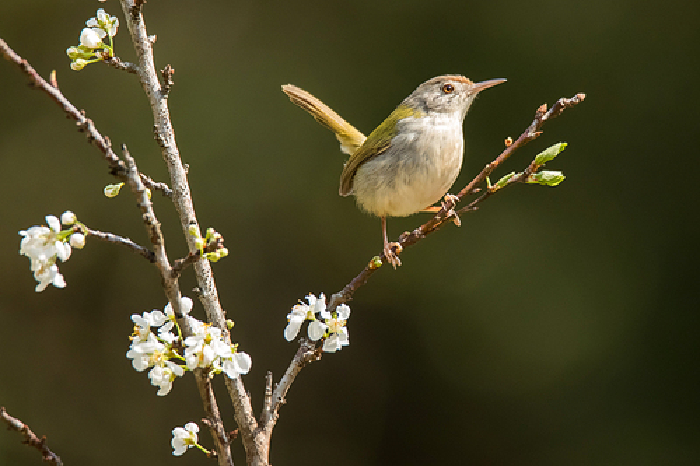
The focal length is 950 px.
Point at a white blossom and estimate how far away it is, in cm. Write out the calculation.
Location: (319, 322)
Opposite edges: (289, 314), (347, 333)
Apparent span = √((347 − 289)² + (333 − 314)²) = 61 px
Actual span ≈ 2.8 cm
Depth = focal length × actual span ÷ apparent span = 950 × 2.8 ÷ 61 = 43.6 cm
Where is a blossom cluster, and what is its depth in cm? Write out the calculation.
Location: (181, 349)
Opposite edges: (130, 339), (251, 361)
Apparent span = √((251 − 130)² + (361 − 339)²) = 123 px
Actual span ≈ 5.2 cm
Depth = focal length × actual span ÷ apparent span = 950 × 5.2 ÷ 123 = 40.2 cm
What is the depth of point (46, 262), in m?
0.384
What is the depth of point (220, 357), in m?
0.404
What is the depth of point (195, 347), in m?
0.393
